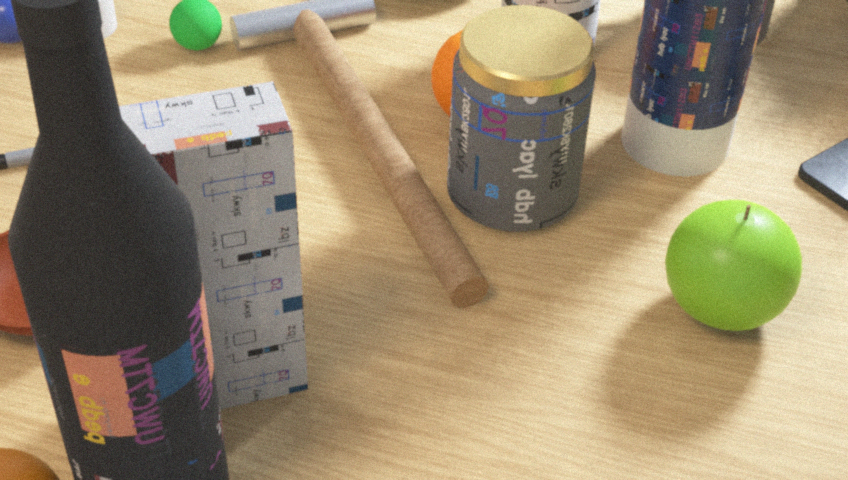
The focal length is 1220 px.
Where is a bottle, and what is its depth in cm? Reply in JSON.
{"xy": [110, 270], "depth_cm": 48.2}
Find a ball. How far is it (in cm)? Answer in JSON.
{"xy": [195, 24], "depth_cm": 90.5}
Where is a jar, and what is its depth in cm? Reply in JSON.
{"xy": [519, 117], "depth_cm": 72.1}
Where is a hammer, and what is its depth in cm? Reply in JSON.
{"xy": [368, 129], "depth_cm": 82.8}
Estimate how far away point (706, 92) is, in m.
0.789
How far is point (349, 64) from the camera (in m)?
0.888
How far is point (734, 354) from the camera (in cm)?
71.7
